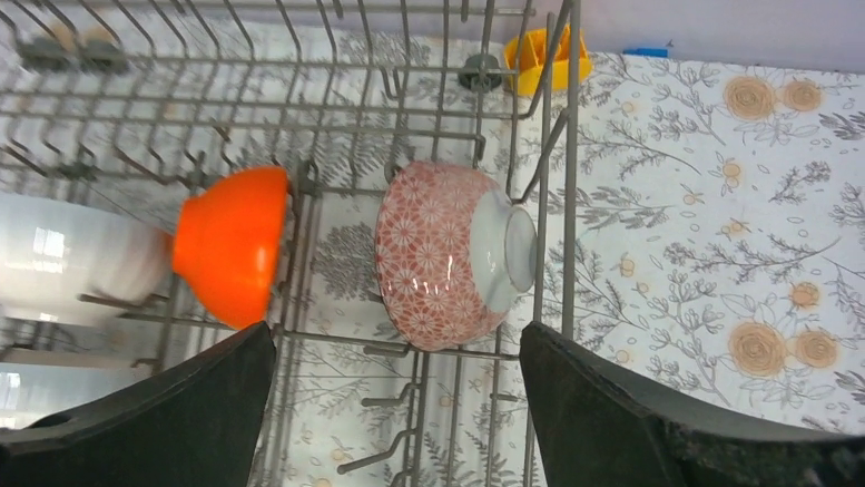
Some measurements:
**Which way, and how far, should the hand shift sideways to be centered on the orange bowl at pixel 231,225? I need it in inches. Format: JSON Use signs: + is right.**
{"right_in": -3.7}

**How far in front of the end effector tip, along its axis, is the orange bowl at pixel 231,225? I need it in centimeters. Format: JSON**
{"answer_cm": 11.6}

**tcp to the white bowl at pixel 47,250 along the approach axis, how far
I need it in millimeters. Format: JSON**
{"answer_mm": 92}

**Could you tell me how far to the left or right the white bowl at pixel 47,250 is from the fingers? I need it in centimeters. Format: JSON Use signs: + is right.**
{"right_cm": -18.8}

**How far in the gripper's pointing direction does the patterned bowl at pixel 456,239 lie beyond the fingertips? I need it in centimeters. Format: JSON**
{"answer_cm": 8.9}

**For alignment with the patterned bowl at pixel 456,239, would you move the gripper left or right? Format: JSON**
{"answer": "right"}

